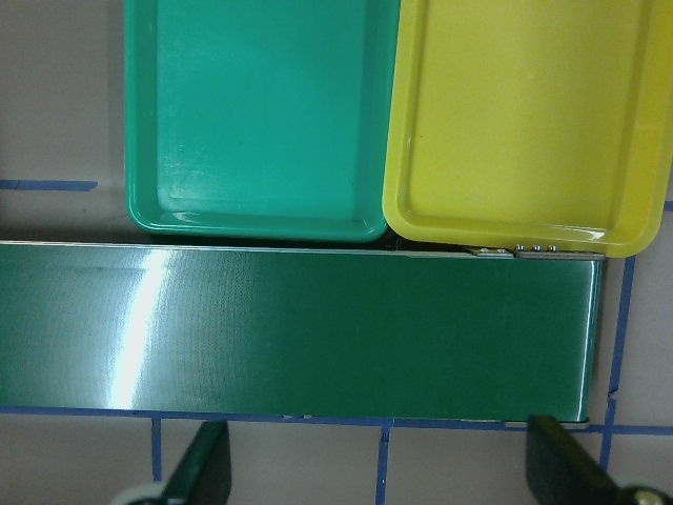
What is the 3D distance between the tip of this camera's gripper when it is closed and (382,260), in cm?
27.0

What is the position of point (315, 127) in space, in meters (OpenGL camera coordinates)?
(-0.022, 0.121, -0.475)

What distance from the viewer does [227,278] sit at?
16.89 inches

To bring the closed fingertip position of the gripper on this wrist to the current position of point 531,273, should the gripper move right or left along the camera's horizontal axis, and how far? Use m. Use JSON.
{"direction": "right", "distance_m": 0.155}

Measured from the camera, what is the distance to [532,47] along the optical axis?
46.3 centimetres

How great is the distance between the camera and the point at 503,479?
1.729ft

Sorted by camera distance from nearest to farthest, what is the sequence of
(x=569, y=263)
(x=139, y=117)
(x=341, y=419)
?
(x=569, y=263)
(x=139, y=117)
(x=341, y=419)

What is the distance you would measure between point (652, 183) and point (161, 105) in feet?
1.551

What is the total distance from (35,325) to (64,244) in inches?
3.15

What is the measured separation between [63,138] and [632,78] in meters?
0.554

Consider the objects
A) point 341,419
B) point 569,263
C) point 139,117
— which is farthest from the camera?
point 341,419

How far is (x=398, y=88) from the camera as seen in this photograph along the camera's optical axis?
1.453 feet

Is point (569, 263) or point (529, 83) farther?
point (529, 83)

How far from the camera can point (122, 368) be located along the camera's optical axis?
442 millimetres

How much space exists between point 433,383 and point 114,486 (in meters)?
0.371

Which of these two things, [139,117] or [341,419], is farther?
[341,419]

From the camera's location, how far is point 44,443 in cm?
52.6

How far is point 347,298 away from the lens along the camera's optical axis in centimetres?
42.9

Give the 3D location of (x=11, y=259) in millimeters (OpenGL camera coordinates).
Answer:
(-288, -6, -428)

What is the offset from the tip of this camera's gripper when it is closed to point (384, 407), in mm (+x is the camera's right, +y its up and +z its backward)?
(29, -82, -281)

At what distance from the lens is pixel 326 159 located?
1.573ft

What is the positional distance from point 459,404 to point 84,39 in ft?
1.609

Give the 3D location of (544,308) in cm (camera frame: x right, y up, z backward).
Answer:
(18.0, -4.9, -42.8)

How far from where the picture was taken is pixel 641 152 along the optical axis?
46.5 cm

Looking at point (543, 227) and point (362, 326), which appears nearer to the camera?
point (362, 326)

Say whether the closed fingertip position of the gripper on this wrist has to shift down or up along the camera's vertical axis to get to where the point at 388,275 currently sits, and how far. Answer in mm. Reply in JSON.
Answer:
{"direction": "up", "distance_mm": 38}

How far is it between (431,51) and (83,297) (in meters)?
0.391
